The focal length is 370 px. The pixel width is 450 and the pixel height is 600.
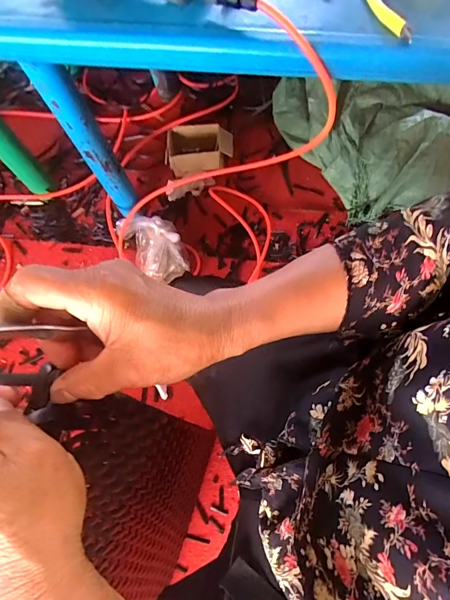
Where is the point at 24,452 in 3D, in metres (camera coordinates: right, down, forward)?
(-0.088, 0.070, 0.165)

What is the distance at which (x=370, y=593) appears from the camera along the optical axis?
17.7 cm

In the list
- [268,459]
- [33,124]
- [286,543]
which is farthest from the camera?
[33,124]

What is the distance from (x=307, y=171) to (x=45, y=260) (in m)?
0.732

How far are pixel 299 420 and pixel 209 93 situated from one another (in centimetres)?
111.9

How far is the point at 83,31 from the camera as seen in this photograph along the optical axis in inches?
22.31

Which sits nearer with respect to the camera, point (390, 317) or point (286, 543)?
point (390, 317)

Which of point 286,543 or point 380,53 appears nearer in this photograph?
point 286,543

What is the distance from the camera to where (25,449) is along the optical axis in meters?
0.167

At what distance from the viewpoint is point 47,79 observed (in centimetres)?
70.5

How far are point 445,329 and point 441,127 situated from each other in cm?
82.3

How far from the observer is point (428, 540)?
16.0cm

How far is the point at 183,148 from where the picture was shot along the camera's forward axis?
3.661 feet

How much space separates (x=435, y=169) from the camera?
0.866m

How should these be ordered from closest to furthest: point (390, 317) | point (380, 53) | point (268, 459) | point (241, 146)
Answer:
point (390, 317), point (268, 459), point (380, 53), point (241, 146)

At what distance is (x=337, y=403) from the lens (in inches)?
11.54

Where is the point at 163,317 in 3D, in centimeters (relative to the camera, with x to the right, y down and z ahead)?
(-3.1, 1.2, 19.9)

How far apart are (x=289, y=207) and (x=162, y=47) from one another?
1.868 feet

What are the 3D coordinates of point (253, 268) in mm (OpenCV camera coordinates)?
(78, -66, 957)

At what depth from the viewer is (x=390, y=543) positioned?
168mm

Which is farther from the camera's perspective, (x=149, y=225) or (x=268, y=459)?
(x=149, y=225)

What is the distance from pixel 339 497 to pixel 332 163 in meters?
0.919

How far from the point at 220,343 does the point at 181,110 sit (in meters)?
1.220
